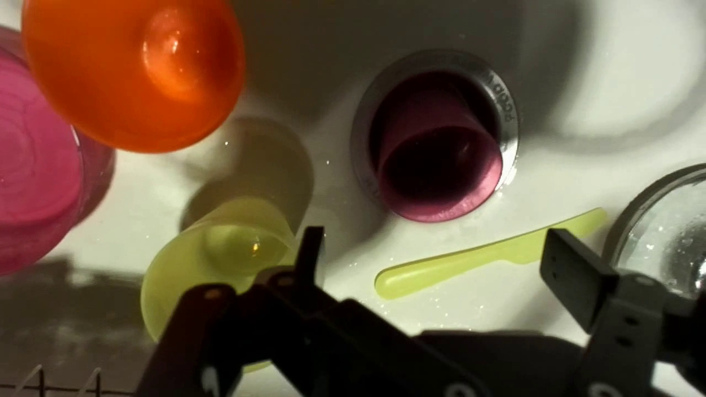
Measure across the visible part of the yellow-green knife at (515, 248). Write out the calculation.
Physical size ≈ 17.1 cm
Edges: (375, 289), (603, 224)
Size in pixels = √((603 - 375)² + (289 - 224)²) = 237 px
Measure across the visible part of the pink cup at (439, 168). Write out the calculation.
Physical size ≈ 9.4 cm
Edges: (439, 78), (439, 221)
Size in pixels = 221 - 78 = 143 px
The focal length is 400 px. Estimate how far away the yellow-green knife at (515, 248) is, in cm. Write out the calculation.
Depth = focal length × physical size / size in pixels = 400 × 17.1 / 237 = 28.9 cm
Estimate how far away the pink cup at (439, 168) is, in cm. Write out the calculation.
Depth = focal length × physical size / size in pixels = 400 × 9.4 / 143 = 26.3 cm
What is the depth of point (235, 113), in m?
0.24
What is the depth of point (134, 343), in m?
0.26
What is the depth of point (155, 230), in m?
0.25
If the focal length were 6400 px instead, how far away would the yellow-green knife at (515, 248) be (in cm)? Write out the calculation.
Depth = focal length × physical size / size in pixels = 6400 × 17.1 / 237 = 461.8 cm
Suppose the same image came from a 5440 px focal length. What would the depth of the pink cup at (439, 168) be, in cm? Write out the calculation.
Depth = focal length × physical size / size in pixels = 5440 × 9.4 / 143 = 357.6 cm
